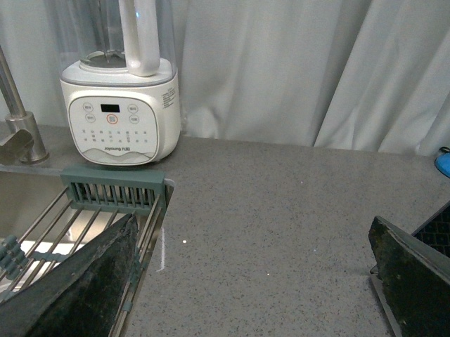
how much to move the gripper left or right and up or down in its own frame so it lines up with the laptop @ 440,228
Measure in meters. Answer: To line the gripper up with the laptop @ 440,228 in its own frame, it should move 0.210 meters right and 0.124 meters down.
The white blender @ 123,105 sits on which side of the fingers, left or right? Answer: Going by the photo, left.
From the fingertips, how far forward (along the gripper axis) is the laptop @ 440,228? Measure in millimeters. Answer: The laptop @ 440,228 is 138 millimeters ahead.
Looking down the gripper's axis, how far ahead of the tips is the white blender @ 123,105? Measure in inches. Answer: Something like 14.7 inches.
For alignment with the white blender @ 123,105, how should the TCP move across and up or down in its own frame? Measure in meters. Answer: The gripper should go 0.176 meters left and 0.067 meters down.
